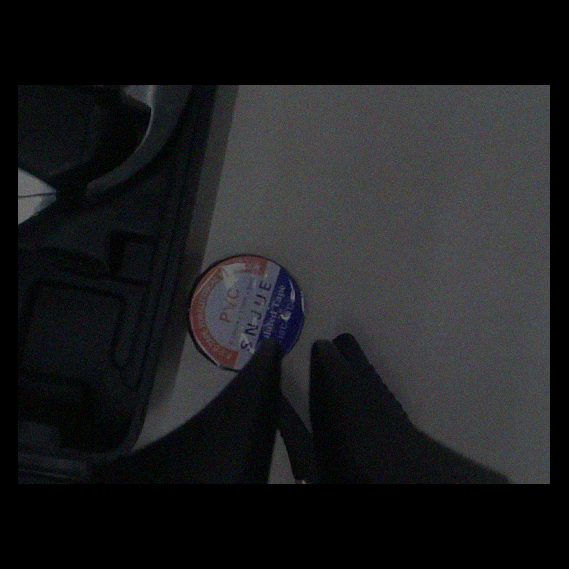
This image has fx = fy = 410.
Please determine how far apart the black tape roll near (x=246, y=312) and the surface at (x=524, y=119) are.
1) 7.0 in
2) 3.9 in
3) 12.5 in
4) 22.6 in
1
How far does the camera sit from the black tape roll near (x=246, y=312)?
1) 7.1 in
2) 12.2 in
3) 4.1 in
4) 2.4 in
1
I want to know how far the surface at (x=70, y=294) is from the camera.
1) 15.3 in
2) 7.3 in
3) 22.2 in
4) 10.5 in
2
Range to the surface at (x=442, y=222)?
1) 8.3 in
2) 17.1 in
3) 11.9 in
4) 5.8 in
1
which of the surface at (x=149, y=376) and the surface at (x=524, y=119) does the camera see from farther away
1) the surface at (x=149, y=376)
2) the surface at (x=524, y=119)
2
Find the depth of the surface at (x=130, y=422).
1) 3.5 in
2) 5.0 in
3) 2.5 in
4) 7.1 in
4
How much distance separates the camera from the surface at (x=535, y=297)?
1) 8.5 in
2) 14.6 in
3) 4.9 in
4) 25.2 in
1
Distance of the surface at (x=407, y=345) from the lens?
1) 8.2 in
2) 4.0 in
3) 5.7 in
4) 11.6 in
1
